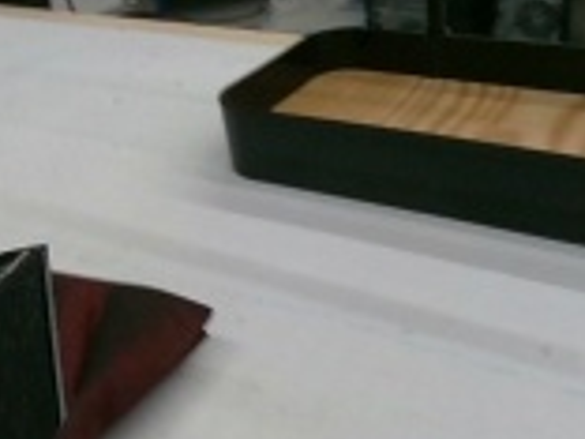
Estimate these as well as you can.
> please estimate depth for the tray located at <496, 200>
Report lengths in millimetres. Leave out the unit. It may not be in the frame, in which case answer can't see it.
269
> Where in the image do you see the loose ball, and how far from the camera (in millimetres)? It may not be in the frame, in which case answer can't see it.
can't see it
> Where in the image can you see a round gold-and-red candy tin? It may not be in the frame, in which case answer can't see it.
can't see it
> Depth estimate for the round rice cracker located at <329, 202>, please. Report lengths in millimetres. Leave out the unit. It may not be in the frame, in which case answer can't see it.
can't see it
